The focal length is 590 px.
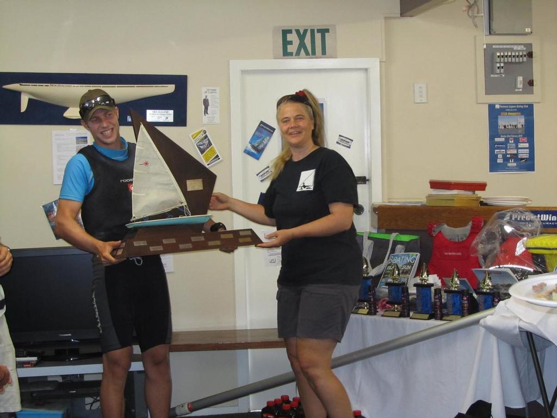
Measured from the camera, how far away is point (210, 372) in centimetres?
366

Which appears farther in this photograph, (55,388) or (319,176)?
(55,388)

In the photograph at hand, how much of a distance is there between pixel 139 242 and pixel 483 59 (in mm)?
2799

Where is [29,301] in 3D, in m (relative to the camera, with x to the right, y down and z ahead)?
(-1.35, 0.50, 3.20)

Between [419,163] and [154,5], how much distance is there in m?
1.93

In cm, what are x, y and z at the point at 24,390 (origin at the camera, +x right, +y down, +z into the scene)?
(-133, 95, 307)

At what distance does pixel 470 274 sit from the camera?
2697mm

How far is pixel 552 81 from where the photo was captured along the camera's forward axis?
3.91 m

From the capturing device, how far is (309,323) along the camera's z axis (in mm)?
2092

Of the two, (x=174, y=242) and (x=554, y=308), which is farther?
(x=174, y=242)

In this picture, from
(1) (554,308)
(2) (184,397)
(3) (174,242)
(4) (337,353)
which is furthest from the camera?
(2) (184,397)

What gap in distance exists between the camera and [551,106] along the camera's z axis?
390cm

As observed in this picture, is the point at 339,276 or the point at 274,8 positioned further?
the point at 274,8

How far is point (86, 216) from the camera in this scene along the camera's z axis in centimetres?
226

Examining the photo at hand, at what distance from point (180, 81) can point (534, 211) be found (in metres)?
2.14

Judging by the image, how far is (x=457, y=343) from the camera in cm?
210

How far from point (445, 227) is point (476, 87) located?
1.44 meters

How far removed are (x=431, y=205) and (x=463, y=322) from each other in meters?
1.31

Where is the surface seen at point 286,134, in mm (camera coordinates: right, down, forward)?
(32, -282, 2238)

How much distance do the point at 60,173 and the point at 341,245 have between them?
211 centimetres

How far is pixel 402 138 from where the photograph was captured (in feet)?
12.5

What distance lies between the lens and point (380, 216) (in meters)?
3.35

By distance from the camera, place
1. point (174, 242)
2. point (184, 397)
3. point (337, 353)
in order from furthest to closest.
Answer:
point (184, 397), point (337, 353), point (174, 242)
